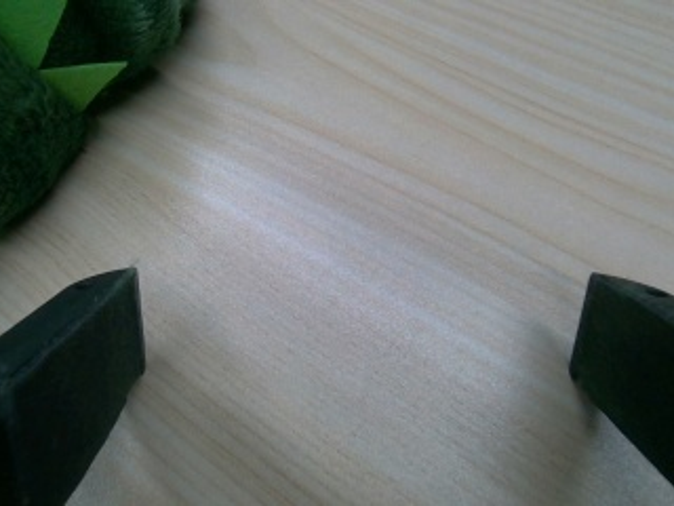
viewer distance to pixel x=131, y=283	76 mm.
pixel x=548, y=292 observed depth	110 mm.
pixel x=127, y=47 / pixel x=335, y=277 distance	85 mm.
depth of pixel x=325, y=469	90 mm.
